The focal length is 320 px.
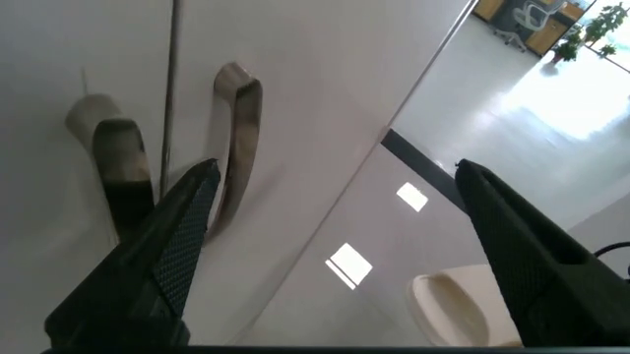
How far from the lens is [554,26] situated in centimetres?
373.3

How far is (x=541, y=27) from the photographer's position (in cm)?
375.4
